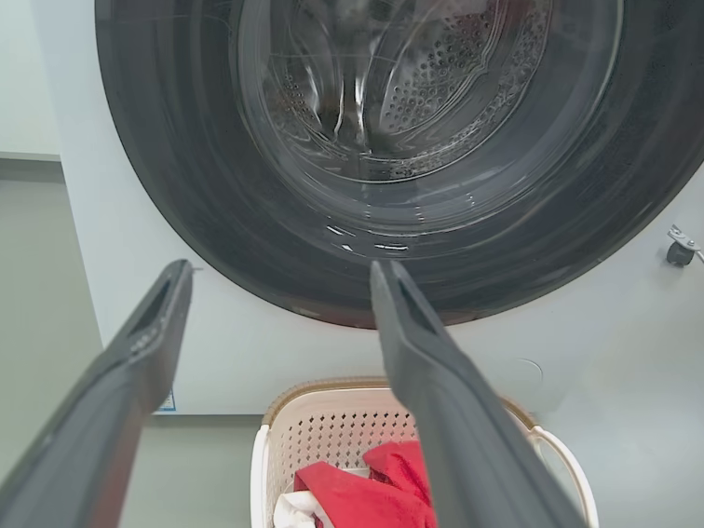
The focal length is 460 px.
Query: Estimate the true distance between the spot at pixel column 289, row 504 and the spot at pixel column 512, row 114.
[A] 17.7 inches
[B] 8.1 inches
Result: A
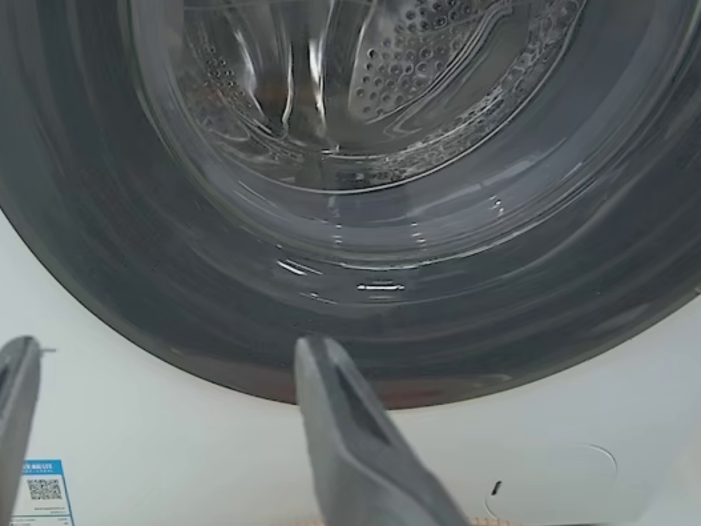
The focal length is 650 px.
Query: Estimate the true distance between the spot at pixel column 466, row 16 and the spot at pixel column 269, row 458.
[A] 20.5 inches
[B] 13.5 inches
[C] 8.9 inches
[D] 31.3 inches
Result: B
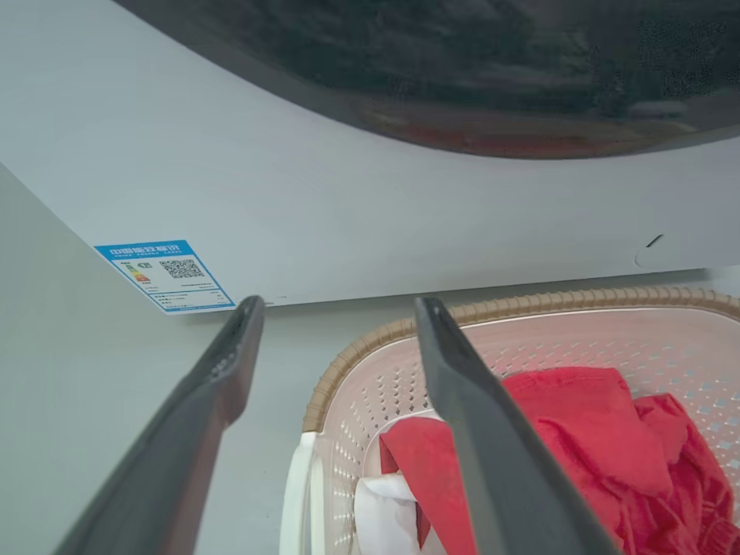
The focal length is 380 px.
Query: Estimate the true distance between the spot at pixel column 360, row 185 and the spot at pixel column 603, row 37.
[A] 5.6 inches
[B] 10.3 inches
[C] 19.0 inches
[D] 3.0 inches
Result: A
